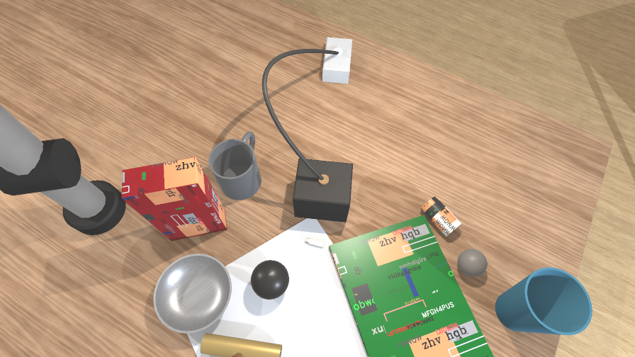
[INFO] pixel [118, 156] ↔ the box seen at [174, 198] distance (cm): 27.4
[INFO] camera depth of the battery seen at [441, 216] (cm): 59.1
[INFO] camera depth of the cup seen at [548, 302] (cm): 52.2
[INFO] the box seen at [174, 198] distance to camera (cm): 47.3
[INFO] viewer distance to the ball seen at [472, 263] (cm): 54.8
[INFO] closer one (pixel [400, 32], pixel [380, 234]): pixel [380, 234]
